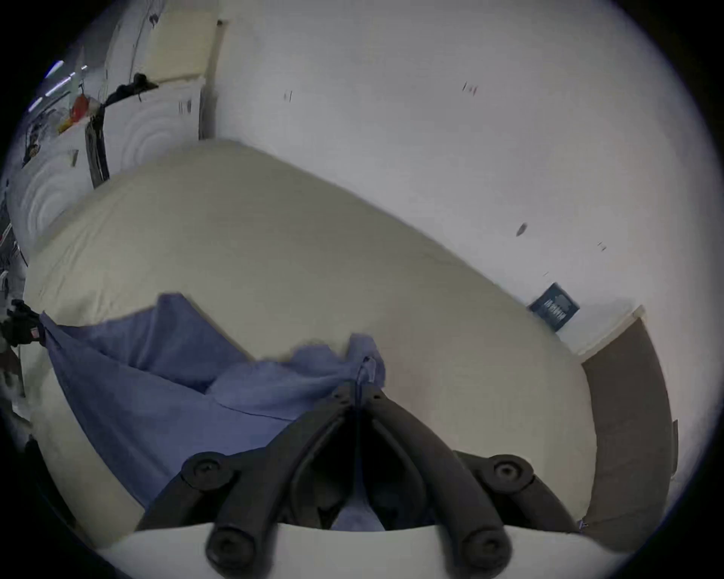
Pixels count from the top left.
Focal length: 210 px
> For this image, determine the depth of point (295,330). Report lengths in inches. Return JSON.
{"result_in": 12.3}
> Compute the depth of point (381,402) in camera coordinates. Report lengths in inches. Return JSON.
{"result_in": 3.3}
> depth of point (441,138)
Report lengths in inches. Return JSON.
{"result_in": 19.6}
> Between point (452,428) and point (375,225), which is at greater depth? Return JSON.
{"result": "point (375,225)"}
> Compare point (444,173) with point (307,124): which one is closer to the camera? Return JSON.
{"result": "point (444,173)"}
> Kindly provide the distance between point (375,225) and point (441,138). Report lengths in inches. Return JSON.
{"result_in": 13.3}
